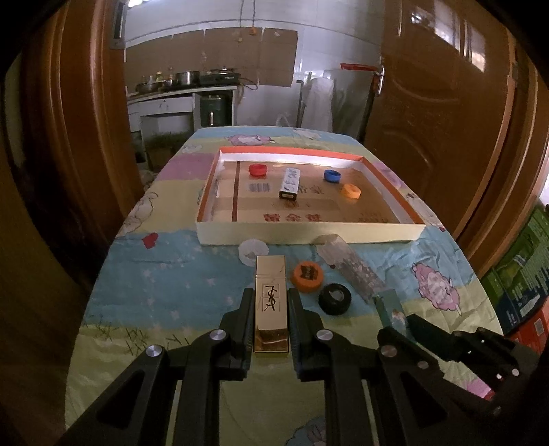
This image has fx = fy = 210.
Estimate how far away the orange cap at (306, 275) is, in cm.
19.6
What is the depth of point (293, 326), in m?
0.088
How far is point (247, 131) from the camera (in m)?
0.573
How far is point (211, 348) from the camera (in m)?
0.071
